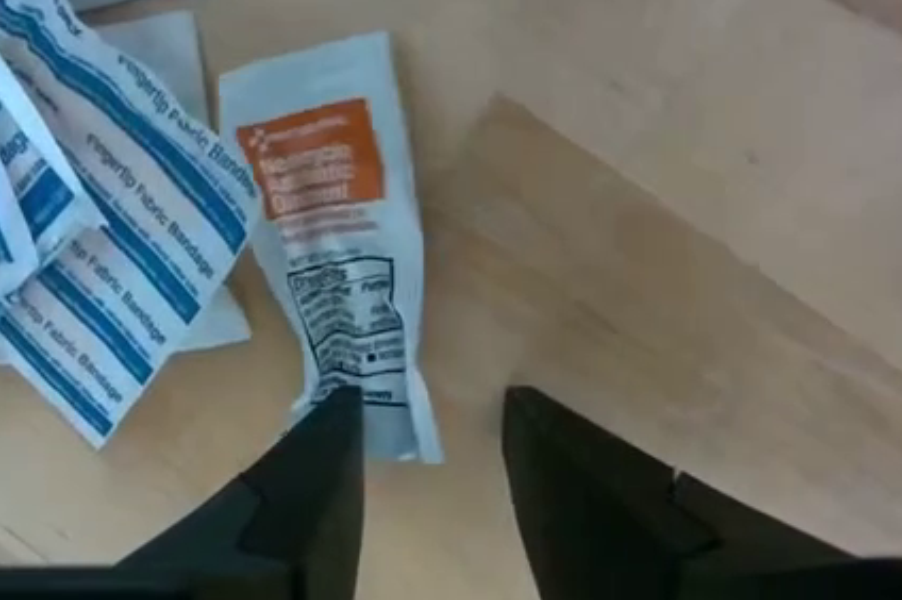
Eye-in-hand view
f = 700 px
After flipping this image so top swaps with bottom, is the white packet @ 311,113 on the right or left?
Left
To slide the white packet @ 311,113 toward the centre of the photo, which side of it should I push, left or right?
Left
